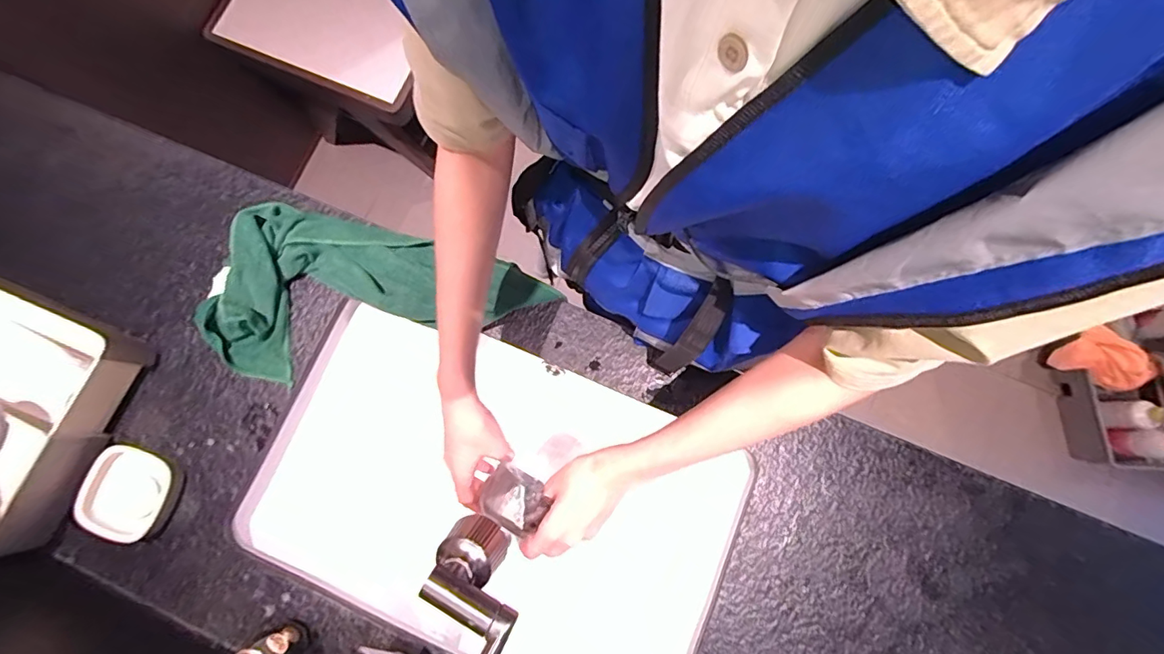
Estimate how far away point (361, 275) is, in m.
0.529
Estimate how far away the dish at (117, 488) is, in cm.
52.9
